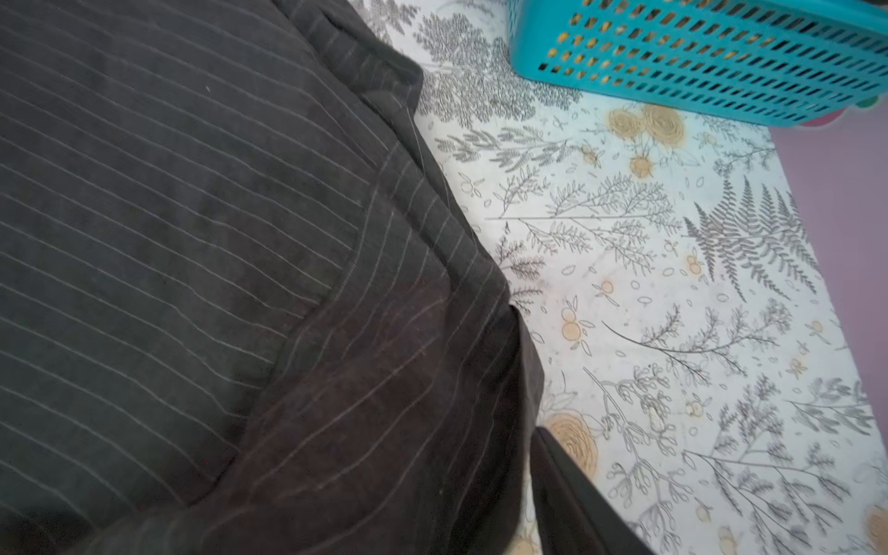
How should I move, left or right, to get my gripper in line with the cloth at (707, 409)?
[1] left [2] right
[2] right
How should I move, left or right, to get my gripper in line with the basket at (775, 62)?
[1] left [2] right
[2] right
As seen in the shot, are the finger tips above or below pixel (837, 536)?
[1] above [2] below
[1] above
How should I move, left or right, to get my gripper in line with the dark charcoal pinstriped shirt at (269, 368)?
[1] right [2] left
[2] left
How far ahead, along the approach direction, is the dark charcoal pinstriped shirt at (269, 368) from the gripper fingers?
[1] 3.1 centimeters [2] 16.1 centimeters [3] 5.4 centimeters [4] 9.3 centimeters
[3] 5.4 centimeters
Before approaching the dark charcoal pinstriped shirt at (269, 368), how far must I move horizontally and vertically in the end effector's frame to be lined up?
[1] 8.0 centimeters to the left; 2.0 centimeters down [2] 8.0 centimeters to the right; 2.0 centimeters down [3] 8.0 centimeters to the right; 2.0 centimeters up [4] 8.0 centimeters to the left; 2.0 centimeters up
[1] 8.0 centimeters to the left; 2.0 centimeters down
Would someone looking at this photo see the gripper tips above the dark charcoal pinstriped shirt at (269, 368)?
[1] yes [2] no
[2] no
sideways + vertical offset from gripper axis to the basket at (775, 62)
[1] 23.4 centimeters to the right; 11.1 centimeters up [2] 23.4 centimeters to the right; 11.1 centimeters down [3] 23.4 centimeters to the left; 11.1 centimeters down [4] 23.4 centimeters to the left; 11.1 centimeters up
[1] 23.4 centimeters to the right; 11.1 centimeters up
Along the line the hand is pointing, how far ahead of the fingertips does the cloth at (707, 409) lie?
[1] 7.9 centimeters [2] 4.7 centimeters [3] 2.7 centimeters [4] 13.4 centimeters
[1] 7.9 centimeters
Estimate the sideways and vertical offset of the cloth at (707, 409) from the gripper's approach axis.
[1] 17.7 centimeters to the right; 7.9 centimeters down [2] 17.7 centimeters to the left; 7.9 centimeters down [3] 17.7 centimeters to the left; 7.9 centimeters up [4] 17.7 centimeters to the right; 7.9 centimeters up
[1] 17.7 centimeters to the right; 7.9 centimeters down
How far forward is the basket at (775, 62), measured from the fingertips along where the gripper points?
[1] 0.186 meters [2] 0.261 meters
[1] 0.186 meters
